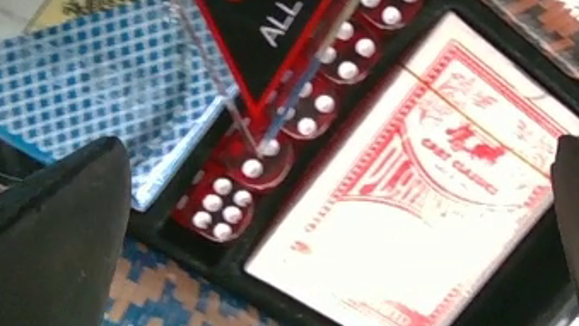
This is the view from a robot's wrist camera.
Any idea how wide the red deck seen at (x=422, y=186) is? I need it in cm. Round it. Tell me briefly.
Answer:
Best guess: 9 centimeters.
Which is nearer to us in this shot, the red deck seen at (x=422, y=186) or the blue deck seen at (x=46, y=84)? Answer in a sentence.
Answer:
The blue deck sits closer.
